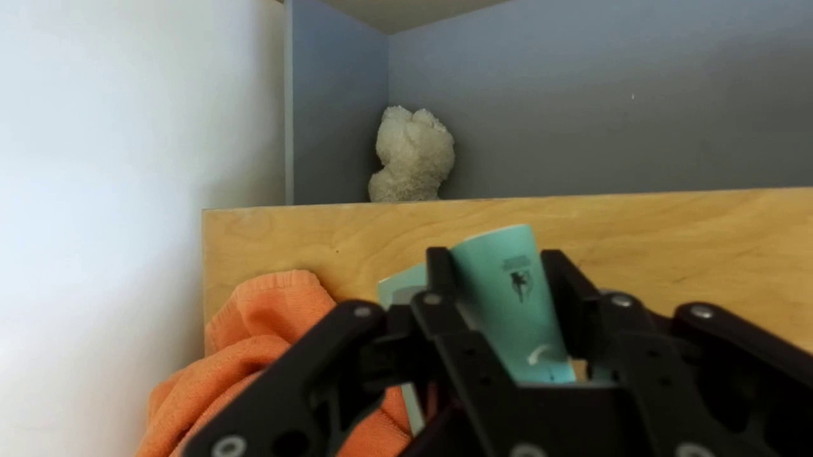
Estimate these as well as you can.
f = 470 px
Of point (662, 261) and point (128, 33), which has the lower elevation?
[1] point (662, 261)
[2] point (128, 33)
[1]
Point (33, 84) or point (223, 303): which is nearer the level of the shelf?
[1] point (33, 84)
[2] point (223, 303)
[2]
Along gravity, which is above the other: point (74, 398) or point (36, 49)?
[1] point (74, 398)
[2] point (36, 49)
[2]
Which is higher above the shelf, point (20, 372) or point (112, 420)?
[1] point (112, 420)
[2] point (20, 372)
[2]
